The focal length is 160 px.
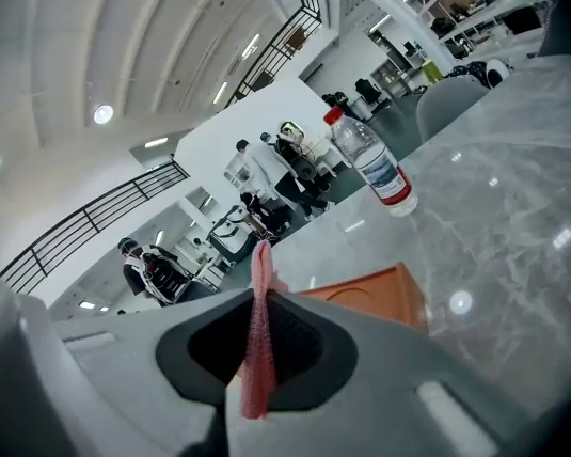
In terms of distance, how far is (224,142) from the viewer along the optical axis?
324.3cm

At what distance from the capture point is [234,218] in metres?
3.81

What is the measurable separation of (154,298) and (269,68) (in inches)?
217.24

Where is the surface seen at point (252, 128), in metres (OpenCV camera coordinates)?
(-0.668, -2.131, 2.996)

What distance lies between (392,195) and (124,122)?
22.227 ft

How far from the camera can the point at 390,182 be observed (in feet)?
0.79

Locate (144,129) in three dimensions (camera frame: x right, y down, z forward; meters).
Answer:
(-4.544, -3.161, 3.456)

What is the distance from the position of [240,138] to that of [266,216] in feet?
6.11

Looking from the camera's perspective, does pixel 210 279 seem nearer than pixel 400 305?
No

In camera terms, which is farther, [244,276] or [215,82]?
[215,82]

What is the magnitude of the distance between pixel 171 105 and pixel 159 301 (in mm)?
6530

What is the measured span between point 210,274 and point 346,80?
253.56 inches

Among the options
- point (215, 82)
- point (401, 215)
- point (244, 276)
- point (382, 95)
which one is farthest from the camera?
point (215, 82)

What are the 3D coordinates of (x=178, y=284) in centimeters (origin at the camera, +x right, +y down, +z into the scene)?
(-89.7, 50.8, 118.5)

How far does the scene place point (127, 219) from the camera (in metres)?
2.69

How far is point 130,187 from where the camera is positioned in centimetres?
293.5

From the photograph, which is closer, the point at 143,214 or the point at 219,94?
the point at 143,214

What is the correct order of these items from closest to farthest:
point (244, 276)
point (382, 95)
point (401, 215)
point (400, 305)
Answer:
point (400, 305), point (401, 215), point (244, 276), point (382, 95)

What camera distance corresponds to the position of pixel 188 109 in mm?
4409

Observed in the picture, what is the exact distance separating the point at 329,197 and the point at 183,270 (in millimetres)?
2290

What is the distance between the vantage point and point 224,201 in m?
4.10

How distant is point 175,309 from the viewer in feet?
0.21

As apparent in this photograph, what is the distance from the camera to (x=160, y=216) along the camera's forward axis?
11.217 ft
